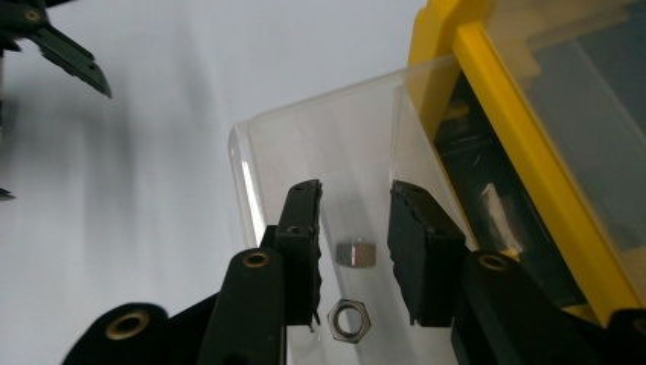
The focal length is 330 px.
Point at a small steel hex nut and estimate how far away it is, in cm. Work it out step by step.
Location: (351, 338)
Edge pixels: (349, 300), (349, 342)
Span in the image = 342 - 300 = 42 px
Physical span ≈ 2.1 cm
Distance = focal length × physical span / span in the image = 330 × 2.1 / 42 = 16.5 cm
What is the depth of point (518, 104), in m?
0.11
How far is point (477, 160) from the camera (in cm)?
20.9
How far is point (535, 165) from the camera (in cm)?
10.5
